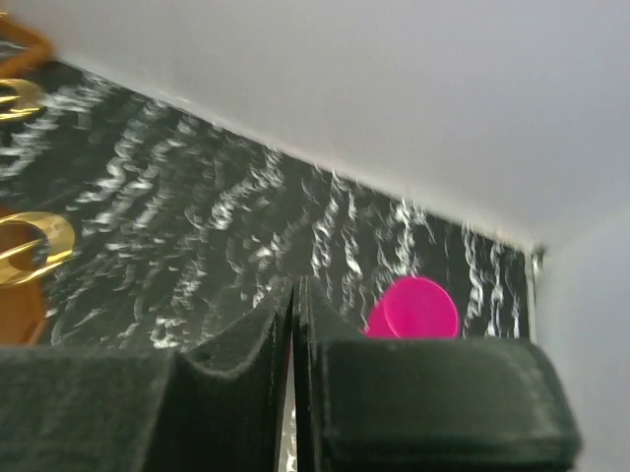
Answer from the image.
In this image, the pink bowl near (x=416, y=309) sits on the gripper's right.
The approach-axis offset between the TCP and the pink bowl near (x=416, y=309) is 0.132 meters.
